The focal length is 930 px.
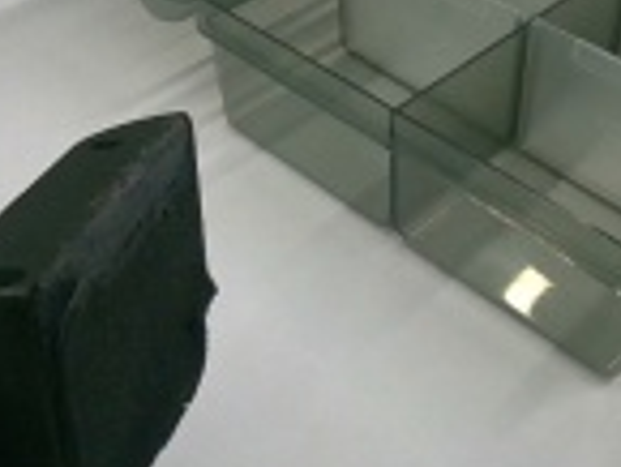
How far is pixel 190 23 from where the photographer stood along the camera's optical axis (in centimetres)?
29.3

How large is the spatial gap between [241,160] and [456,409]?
9.3cm

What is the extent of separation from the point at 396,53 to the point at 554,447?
0.403 ft

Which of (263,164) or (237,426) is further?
(263,164)

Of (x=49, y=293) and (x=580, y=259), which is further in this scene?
(x=580, y=259)

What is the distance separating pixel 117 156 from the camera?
3.81 inches

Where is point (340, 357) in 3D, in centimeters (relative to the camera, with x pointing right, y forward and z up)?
(0.7, 20.3, -2.7)

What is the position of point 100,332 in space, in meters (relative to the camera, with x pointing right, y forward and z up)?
(-0.017, 0.083, -0.008)

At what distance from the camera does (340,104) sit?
20.5 centimetres

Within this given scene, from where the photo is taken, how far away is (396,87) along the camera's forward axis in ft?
0.863

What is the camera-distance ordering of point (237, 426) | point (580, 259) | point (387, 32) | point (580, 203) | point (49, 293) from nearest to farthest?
1. point (49, 293)
2. point (580, 259)
3. point (237, 426)
4. point (580, 203)
5. point (387, 32)

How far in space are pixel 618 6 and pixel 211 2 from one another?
0.356ft

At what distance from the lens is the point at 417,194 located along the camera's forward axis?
0.675 ft

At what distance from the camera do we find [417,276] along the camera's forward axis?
0.217 meters

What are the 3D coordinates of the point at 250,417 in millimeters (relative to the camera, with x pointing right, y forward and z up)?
(-11, 194, -37)

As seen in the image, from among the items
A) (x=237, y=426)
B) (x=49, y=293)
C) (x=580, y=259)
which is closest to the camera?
(x=49, y=293)

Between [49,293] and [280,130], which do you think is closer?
[49,293]

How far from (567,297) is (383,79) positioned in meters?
0.102

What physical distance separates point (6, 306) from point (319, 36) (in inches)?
7.97

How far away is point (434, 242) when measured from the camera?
0.213 meters

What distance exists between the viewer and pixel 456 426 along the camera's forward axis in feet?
0.621

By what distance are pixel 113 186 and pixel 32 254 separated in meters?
0.013

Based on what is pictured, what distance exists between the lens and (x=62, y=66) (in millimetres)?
281
